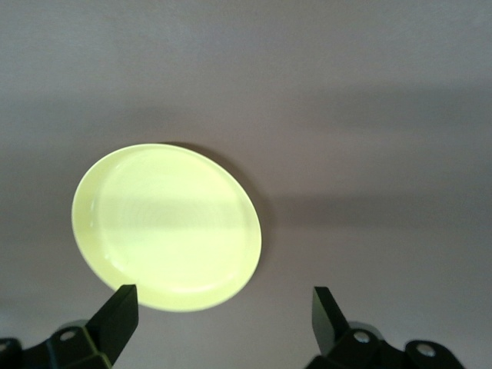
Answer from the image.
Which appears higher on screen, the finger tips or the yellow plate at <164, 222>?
In the 2D image, the yellow plate at <164, 222> appears higher than the finger tips.
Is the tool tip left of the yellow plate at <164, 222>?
No
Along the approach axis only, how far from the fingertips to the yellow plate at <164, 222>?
13.7 centimeters ahead.
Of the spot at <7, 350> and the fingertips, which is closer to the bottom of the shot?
The spot at <7, 350> is closer to the bottom edge than the fingertips.
